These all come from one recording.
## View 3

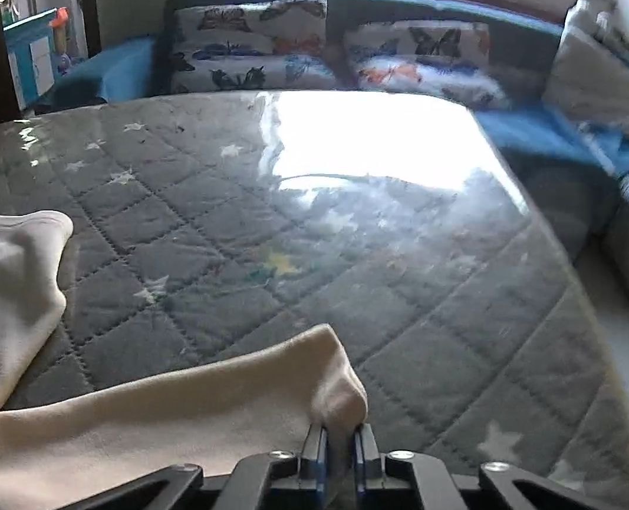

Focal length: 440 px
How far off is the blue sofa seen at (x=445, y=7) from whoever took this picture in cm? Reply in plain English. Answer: I'd say 158cm.
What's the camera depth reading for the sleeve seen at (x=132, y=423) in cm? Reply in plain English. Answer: The sleeve seen at (x=132, y=423) sits about 14cm away.
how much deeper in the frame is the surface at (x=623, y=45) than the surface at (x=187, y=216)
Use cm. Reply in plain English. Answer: Looks like 132cm.
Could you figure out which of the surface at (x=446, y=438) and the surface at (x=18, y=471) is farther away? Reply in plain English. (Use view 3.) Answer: The surface at (x=446, y=438).
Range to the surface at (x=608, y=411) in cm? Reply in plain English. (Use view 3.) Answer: Roughly 18cm from the viewpoint.
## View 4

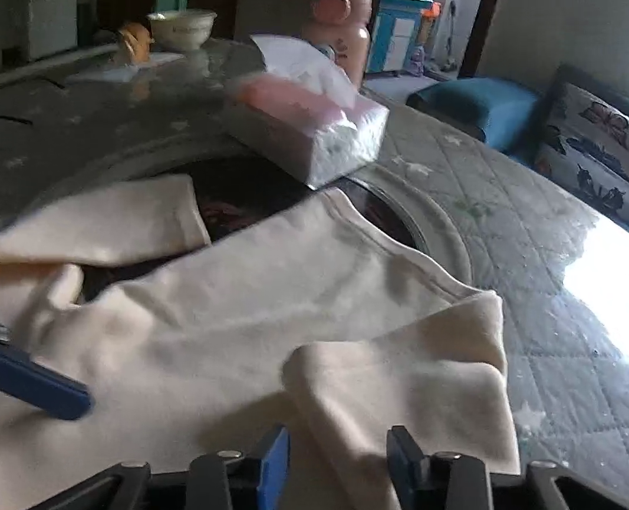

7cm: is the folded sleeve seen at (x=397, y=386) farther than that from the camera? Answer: yes
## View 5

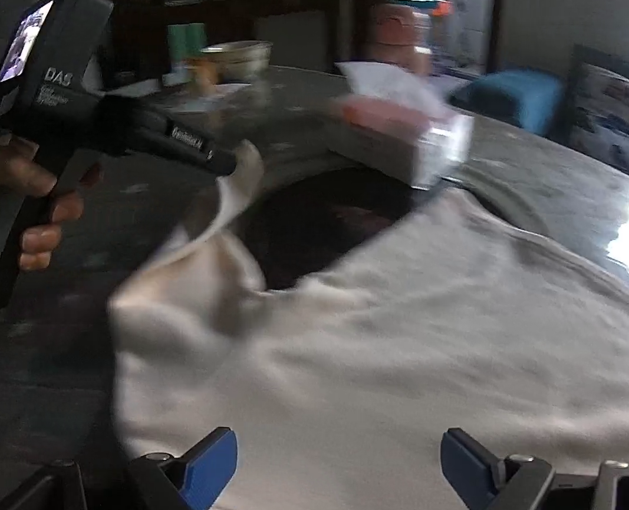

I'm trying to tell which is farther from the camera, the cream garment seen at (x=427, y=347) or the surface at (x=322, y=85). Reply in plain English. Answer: The surface at (x=322, y=85).
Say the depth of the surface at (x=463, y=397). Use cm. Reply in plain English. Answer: That's 20cm.
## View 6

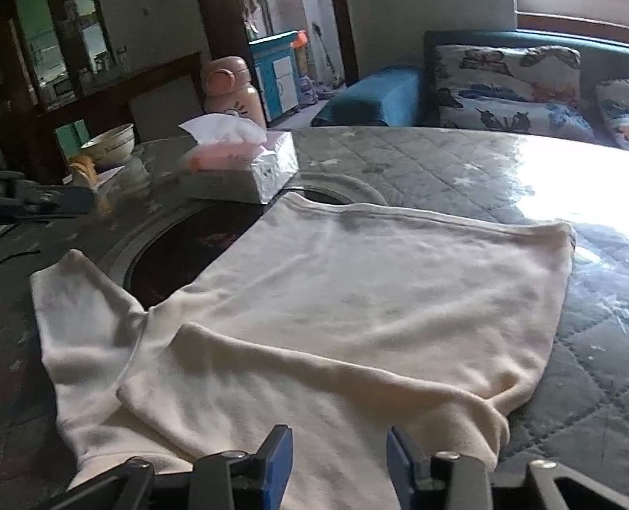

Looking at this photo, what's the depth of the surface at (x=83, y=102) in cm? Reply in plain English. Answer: Depth: 226cm.
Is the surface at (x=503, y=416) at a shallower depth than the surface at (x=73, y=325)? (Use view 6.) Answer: yes
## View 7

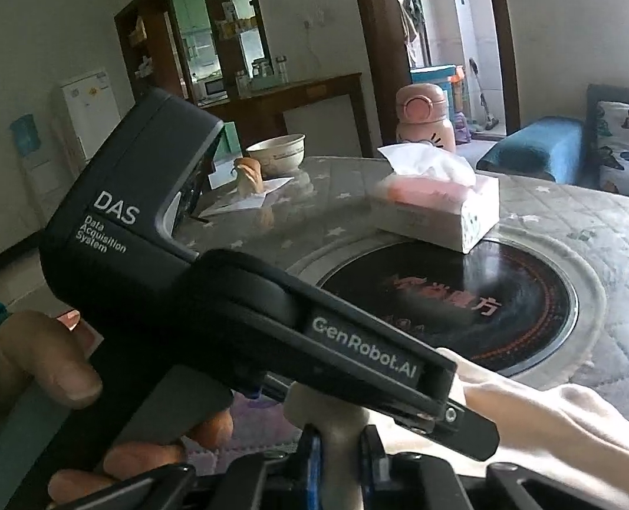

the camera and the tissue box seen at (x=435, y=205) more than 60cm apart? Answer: no
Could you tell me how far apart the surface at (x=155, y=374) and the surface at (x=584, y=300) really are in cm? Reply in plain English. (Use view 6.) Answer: 29cm or so.
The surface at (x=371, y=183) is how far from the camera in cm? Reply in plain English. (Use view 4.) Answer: The surface at (x=371, y=183) sits about 36cm away.
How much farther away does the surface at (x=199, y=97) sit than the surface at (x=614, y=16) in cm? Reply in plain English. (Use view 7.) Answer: Estimated 309cm.
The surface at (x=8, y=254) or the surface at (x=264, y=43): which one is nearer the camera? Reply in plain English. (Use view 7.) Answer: That's the surface at (x=264, y=43).
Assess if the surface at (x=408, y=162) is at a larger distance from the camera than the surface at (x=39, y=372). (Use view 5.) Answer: yes
